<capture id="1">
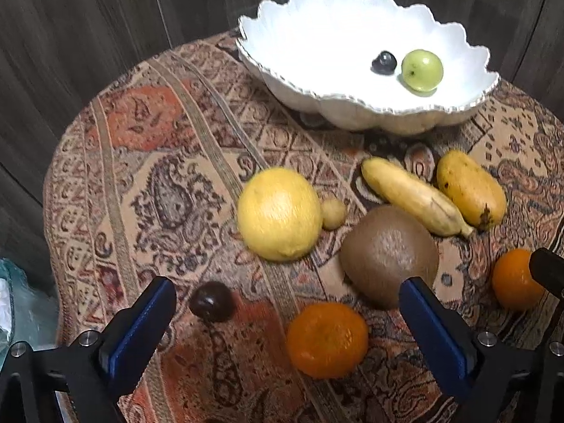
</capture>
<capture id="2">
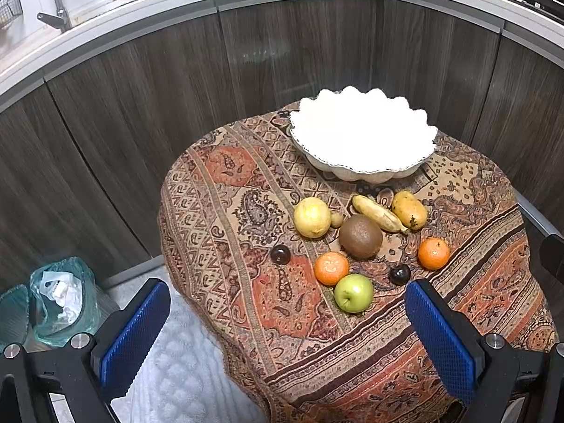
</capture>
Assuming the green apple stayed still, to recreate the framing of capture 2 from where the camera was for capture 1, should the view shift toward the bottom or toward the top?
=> Toward the top.
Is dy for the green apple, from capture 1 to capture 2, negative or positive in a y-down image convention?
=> Positive.
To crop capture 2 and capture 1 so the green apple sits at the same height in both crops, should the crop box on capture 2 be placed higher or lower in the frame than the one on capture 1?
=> Lower.
